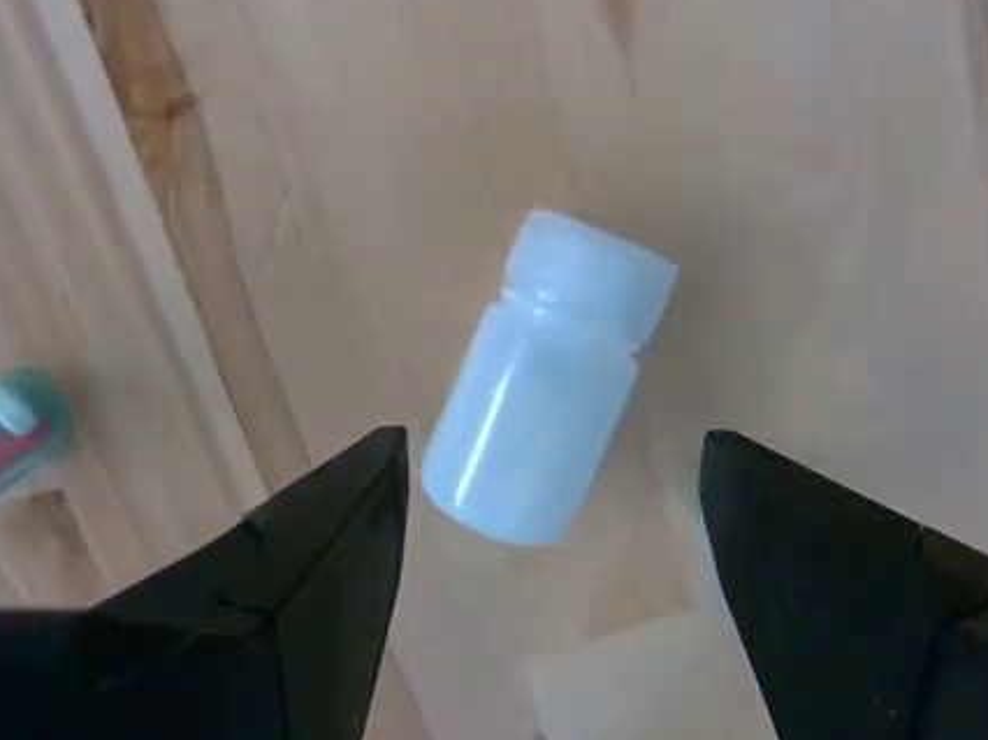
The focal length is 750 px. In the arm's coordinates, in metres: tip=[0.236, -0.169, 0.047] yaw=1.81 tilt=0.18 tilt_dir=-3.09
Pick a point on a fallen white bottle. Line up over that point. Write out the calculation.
Fallen white bottle: at (539, 409)
Spot straight below the gripper: (547, 402)
Gap right in the picture ≈ -0.001 m
Gap up in the picture ≈ -0.001 m
Picture right, in the arm's axes = (cos(yaw), sin(yaw)) = (cos(1.81), sin(1.81)) = (-0.237, 0.972)
Picture up, in the arm's axes = (-sin(yaw), cos(yaw)) = (-0.972, -0.237)
Move = gap right · picture right + gap up · picture up = -0.001 · (-0.237, 0.972) + (-0.001) · (-0.972, -0.237) = (0.001, -0.001) m
Target = tip + move = (0.236, -0.169) + (0.001, -0.001) = (0.237, -0.170) m
Length of the move = √(0.001² + (-0.001)²) = 0.001 m
Already lined up (within 0.02 m)? 0.001 < 0.02, so yes
